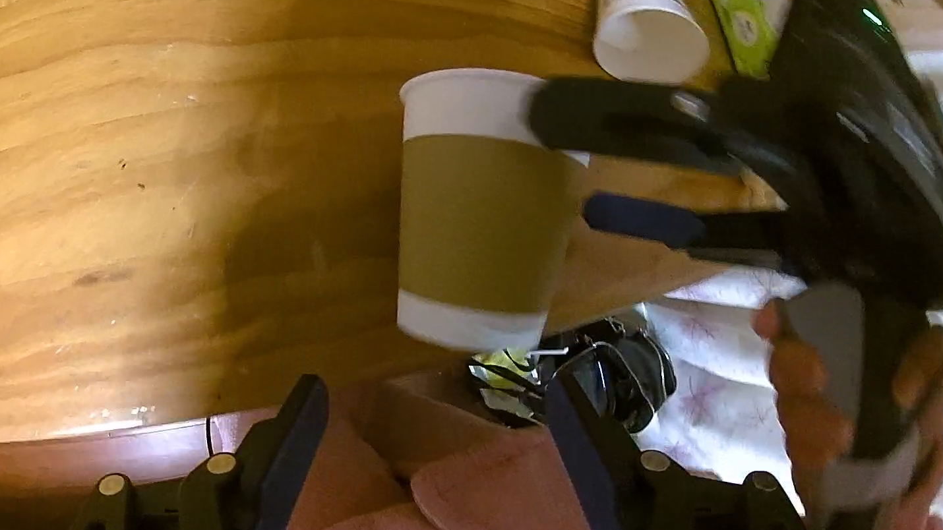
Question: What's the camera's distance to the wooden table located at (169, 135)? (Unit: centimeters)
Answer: About 11.6 cm.

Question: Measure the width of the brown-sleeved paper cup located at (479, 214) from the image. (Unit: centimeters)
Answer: About 5.4 cm.

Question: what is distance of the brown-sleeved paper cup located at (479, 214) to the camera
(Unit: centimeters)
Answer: About 10.7 cm.

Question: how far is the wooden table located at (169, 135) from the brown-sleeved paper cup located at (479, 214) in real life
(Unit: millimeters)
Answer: About 112 mm.

